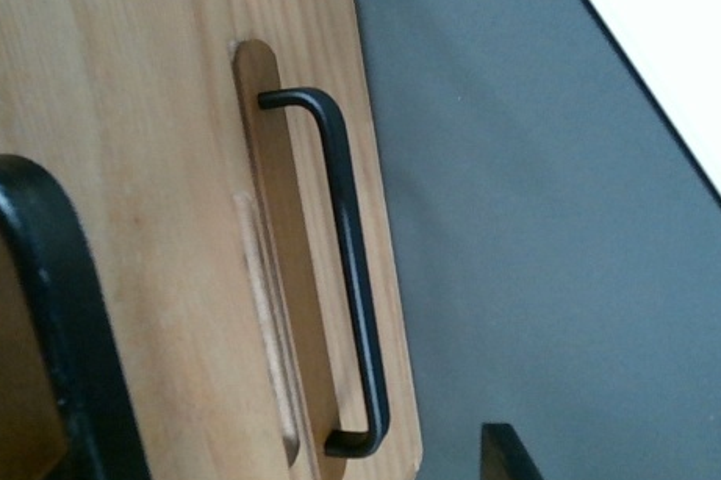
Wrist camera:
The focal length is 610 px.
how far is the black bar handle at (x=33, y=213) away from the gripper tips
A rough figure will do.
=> 9 cm.
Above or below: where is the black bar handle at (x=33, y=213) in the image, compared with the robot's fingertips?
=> Above.
